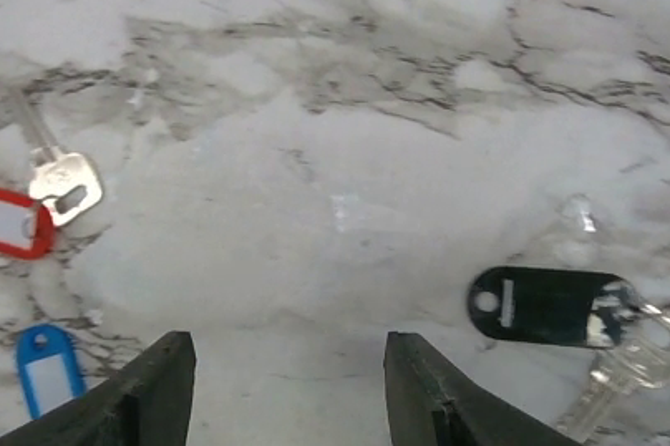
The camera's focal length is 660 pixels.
[request] camera fixed. does the black-tagged key at <516, 302> move left or right to get centred horizontally?
[reply] left
[request] Does the black-tagged key at <516, 302> measure wider than 9.3 millimetres? True or false?
[reply] True.
